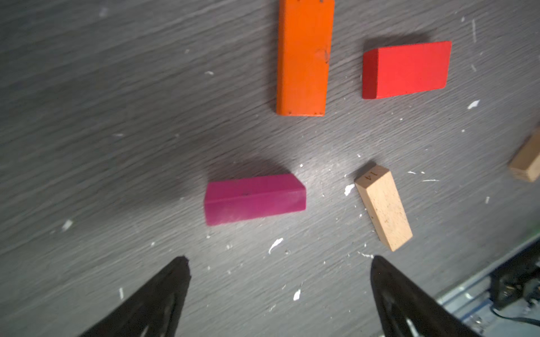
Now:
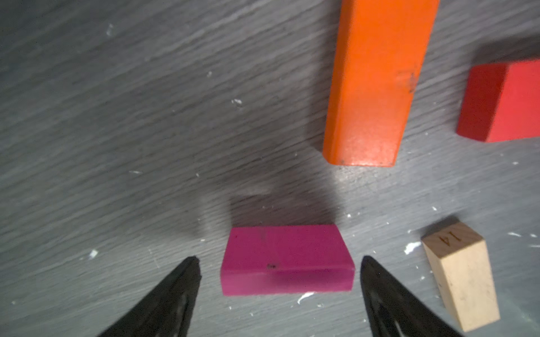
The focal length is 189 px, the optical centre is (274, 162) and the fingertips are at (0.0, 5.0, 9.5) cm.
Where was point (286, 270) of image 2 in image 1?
[256, 195]
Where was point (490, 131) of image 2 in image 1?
[377, 90]
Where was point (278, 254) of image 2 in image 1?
[249, 188]
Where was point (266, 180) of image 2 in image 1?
[235, 137]
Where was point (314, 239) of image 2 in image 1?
[278, 181]
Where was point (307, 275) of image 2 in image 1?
[273, 201]
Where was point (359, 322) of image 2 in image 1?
[321, 264]
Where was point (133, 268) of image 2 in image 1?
[110, 236]
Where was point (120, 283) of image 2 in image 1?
[95, 256]
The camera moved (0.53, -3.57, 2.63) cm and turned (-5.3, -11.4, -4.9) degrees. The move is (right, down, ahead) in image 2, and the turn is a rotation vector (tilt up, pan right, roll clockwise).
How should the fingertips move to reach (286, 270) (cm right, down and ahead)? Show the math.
In image 1: (256, 195)
Lens distortion: small
Without the rotation = (256, 195) rotated by (5.3, 11.4, 4.9) degrees = (292, 177)
Disparity in y = 177 − 270 = -93 px
Pixels from centre = 177 − 162 = 15 px
Depth = (focal length × move down − pixels from centre × move ahead) / disparity = (189 × (-3.57) − 15 × 2.63) / (-93) = (-674.73 − 39.45) / (-93) = -714.18 / (-93) = 7.7 cm
Right of the camera ≈ 0.5 cm
Down from the camera ≈ 4.1 cm
From the fingertips = (right, down, depth) − fingertips = (0.5, 4.1, 7.7) − (0.0, 5.0, 9.5) = (0.5, -0.9, -1.8) cm
If I closed now, would that point be between the fingertips? maybe
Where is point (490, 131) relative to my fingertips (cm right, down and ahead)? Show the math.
In image 1: (377, 90)
Lens distortion: small, but non-square pixels can throw off triangulation
Estimated depth ≈ 7.6 cm
Right of the camera ≈ 8.8 cm
Down from the camera ≈ -1.1 cm
From the fingertips = (right, down, depth) − fingertips = (8.8, -1.1, 7.6) − (0.0, 5.0, 9.5) = (8.8, -6.1, -1.9) cm
If I closed now, would that point be between the fingertips? no
